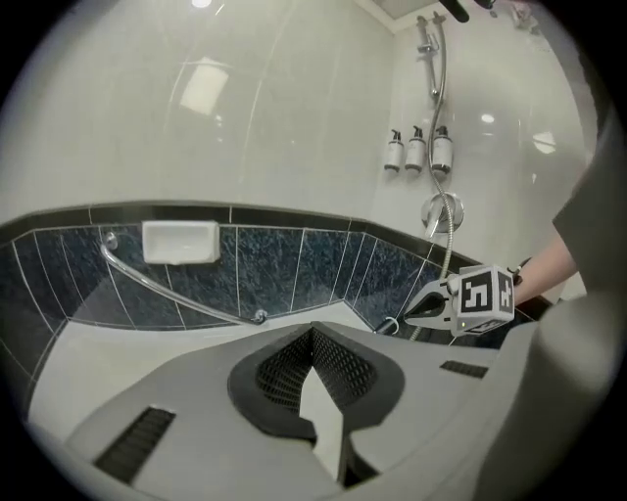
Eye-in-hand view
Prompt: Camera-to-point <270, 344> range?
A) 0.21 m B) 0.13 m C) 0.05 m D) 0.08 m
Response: D) 0.08 m

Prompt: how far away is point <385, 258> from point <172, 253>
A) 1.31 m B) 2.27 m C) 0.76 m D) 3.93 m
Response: C) 0.76 m

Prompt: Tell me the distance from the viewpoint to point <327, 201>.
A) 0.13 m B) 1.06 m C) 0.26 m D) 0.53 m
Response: D) 0.53 m

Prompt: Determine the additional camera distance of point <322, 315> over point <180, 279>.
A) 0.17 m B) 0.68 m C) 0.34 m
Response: C) 0.34 m

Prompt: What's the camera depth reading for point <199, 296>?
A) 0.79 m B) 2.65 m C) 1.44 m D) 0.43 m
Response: D) 0.43 m

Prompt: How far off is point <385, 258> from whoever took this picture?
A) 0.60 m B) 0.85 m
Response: A) 0.60 m

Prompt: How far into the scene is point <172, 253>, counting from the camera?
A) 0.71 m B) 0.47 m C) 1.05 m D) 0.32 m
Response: D) 0.32 m

